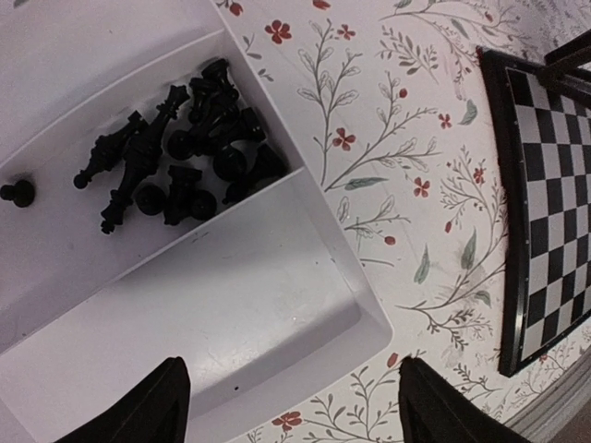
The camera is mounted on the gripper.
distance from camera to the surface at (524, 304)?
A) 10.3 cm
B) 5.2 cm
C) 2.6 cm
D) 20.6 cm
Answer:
D
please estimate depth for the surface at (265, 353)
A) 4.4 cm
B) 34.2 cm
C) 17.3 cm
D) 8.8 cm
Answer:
C
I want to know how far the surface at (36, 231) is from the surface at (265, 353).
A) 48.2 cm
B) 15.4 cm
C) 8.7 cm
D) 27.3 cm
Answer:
B
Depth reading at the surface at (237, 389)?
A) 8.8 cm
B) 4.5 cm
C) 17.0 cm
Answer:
C
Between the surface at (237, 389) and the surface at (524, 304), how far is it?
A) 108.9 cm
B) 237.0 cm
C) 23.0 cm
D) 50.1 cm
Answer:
C
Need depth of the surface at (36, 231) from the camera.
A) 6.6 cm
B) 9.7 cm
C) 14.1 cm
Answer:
C
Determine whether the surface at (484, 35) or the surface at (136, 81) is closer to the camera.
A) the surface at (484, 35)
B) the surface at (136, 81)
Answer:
B
